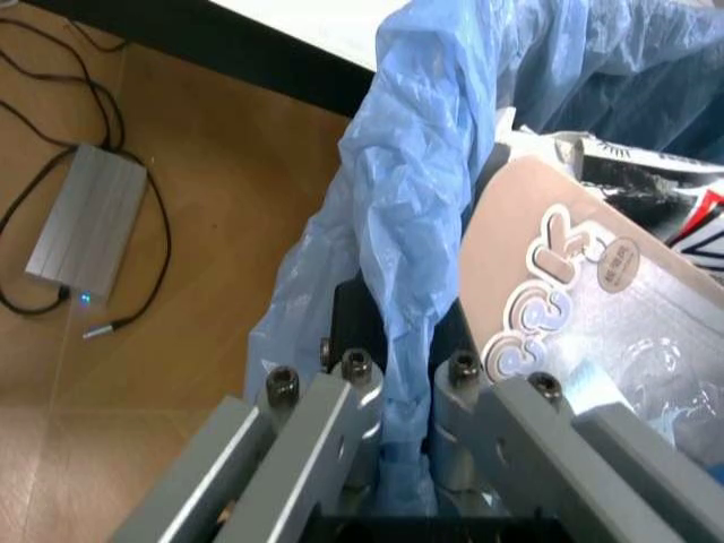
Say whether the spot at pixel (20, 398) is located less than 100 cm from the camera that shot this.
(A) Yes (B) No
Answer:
A
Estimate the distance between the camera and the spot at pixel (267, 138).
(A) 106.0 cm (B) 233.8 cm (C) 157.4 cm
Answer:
A
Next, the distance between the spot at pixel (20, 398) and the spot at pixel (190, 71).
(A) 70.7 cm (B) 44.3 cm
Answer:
A
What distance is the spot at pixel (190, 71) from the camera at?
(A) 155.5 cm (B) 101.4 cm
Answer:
B
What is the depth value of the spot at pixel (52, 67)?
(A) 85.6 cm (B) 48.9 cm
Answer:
A
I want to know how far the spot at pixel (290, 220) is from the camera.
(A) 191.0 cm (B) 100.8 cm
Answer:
B
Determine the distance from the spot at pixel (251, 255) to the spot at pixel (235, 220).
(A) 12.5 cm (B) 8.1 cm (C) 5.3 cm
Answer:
B
